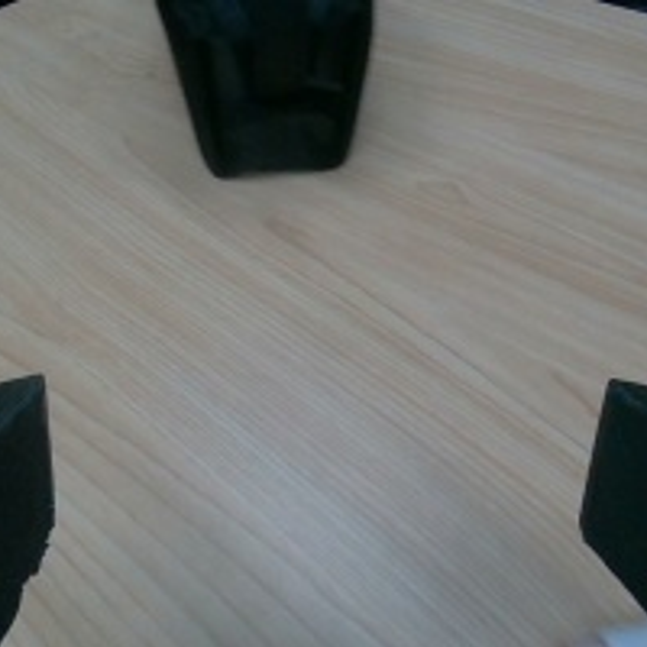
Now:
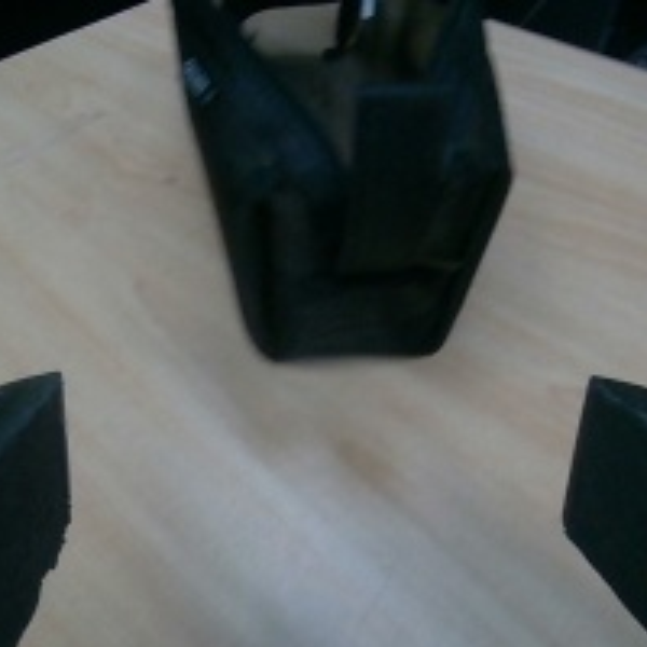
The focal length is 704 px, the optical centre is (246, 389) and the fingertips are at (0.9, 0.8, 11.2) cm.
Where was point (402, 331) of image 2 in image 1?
[317, 153]
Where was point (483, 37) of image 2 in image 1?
out of view
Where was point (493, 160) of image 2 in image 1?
[354, 5]
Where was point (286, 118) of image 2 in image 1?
out of view
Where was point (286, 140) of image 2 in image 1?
[215, 2]
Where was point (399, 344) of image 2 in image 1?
[314, 162]
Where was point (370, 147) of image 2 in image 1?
[265, 4]
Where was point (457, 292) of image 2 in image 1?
[348, 116]
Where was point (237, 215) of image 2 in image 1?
[186, 54]
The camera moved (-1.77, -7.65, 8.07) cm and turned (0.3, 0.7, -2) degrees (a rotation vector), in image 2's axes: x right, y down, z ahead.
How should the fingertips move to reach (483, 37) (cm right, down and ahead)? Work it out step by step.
In image 1: out of view, so can't triangulate
Depth ~ 17.8 cm
Right of the camera = (x - centre x) * depth / focal length = (483 - 246) * 17.8 / 704 = 6.0 cm
Down from the camera = (y - centre y) * depth / focal length = (37 - 389) * 17.8 / 704 = -8.9 cm
From the fingertips = (right, down, depth) - fingertips = (6.0, -8.9, 17.8) - (0.9, 0.8, 11.2) = (5.1, -9.7, 6.6) cm
Is that point where the fingertips would close? no
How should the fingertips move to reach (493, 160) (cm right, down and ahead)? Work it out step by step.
In image 1: (354, 5)
Lens distortion: small
With the camera's turn undone = (354, 5) rotated by (-0.3, -0.7, 2) degrees = (358, 14)
Disparity in y = 14 - 160 = -146 px
Pixels from centre = 14 - 389 = -375 px
Depth = (focal length * move down - pixels from centre * move ahead) / disparity = (704 * (-7.65) - (-375) * 8.07) / (-146) = (-5385.6 - (-3026.25)) / (-146) = -2359.35 / (-146) = 16.2 cm
Right of the camera = (x - centre x) * depth / focal length = (493 - 246) * 16.2 / 704 = 5.7 cm
Down from the camera = (y - centre y) * depth / focal length = (160 - 389) * 16.2 / 704 = -5.3 cm
From the fingertips = (right, down, depth) - fingertips = (5.7, -5.3, 16.2) - (0.9, 0.8, 11.2) = (4.8, -6.1, 5.0) cm
Is that point where the fingertips would close? no
